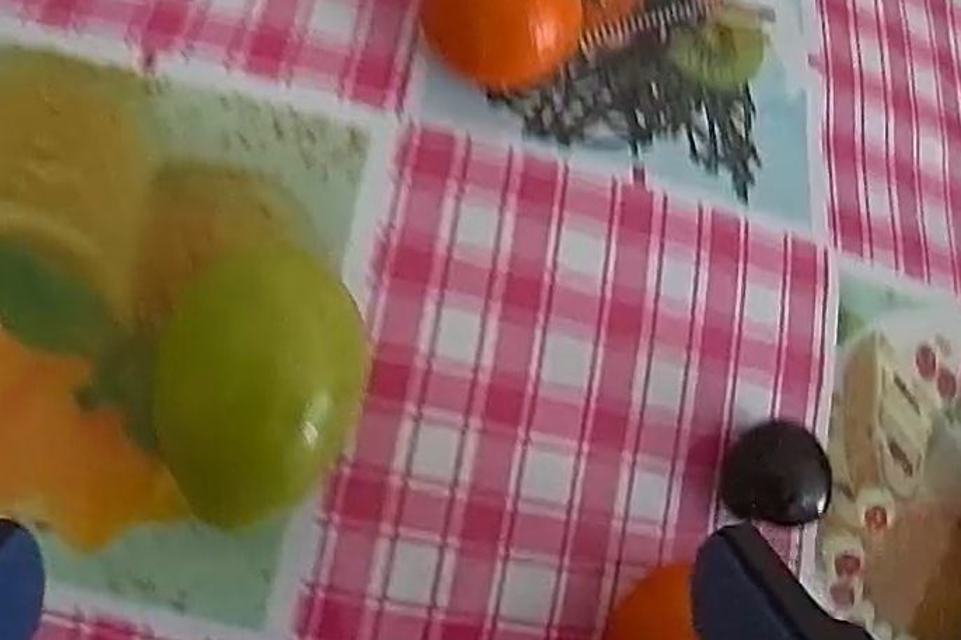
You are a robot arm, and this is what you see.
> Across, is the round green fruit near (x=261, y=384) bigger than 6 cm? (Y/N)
N.
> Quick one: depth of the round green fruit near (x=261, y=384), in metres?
0.148
